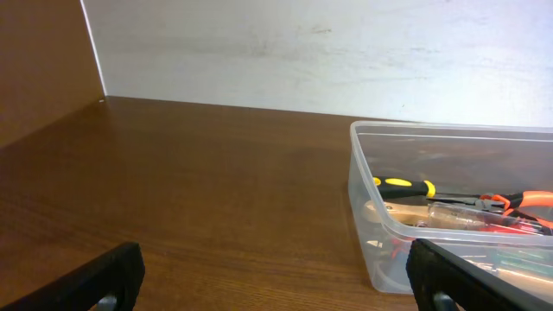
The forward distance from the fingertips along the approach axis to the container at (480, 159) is 275mm.
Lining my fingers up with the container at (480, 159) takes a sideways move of 283mm to the right.
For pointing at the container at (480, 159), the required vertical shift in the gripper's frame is down.
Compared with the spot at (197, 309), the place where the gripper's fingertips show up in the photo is higher.
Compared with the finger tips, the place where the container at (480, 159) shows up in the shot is higher.
